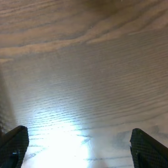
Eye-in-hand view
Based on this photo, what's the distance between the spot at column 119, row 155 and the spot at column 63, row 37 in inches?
10.1

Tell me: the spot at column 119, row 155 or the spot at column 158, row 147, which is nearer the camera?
spot at column 158, row 147

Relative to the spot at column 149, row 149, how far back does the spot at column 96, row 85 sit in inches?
8.2

